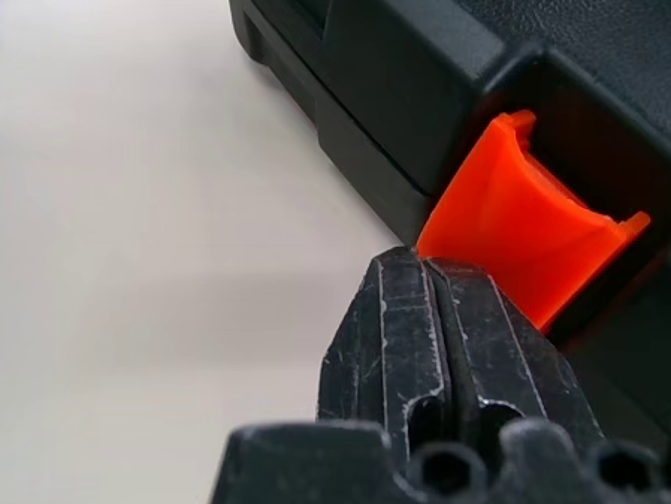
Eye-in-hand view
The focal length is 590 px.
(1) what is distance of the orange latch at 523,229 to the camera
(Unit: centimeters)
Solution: about 8.4cm
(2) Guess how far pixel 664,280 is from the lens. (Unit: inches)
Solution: about 3.0in
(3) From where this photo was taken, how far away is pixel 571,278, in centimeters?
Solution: about 8.2cm
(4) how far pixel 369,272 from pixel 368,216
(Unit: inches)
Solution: about 1.8in
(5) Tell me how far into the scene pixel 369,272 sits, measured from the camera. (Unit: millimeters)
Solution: about 88mm
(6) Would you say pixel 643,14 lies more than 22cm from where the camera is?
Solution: no
